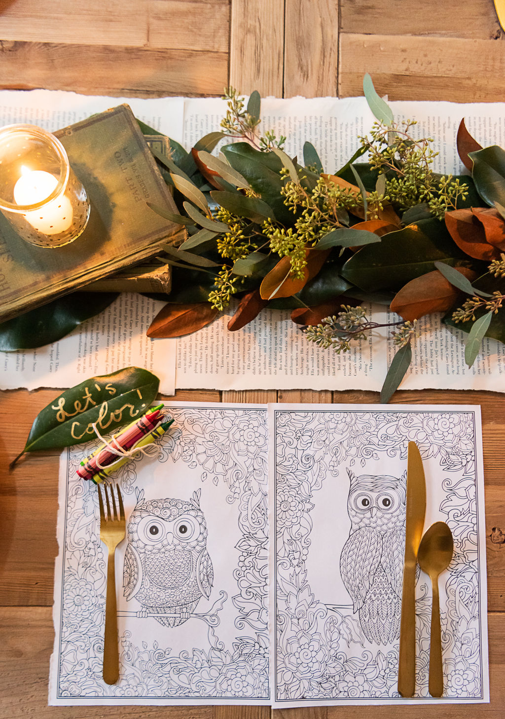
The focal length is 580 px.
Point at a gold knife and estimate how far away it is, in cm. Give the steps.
Pixel: (411, 569)
Edge pixels: (404, 695), (415, 444)
Size in pixels = √((415 − 404)² + (695 − 444)²) = 251 px
True size ≈ 23.2 cm
Depth = focal length × true size ÷ size in pixels = 580 × 23.2 ÷ 251 = 53.6 cm
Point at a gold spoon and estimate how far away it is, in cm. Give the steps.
Pixel: (433, 566)
Edge pixels: (434, 696), (436, 522)
Size in pixels = √((436 − 434)² + (696 − 522)²) = 174 px
True size ≈ 16.1 cm
Depth = focal length × true size ÷ size in pixels = 580 × 16.1 ÷ 174 = 53.7 cm
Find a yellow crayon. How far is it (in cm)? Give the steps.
Pixel: (138, 444)
Edge pixels: (94, 481), (172, 419)
Size in pixels = √((172 − 94)² + (481 − 419)²) = 100 px
True size ≈ 9.2 cm
Depth = focal length × true size ÷ size in pixels = 580 × 9.2 ÷ 100 = 53.4 cm
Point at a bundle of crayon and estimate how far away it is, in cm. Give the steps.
Pixel: (124, 443)
Edge pixels: (82, 476), (163, 415)
Size in pixels = √((163 − 82)² + (476 − 415)²) = 101 px
True size ≈ 9.3 cm
Depth = focal length × true size ÷ size in pixels = 580 × 9.3 ÷ 101 = 53.4 cm
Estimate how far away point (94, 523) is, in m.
0.540
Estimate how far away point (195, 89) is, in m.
0.574
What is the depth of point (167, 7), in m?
0.577
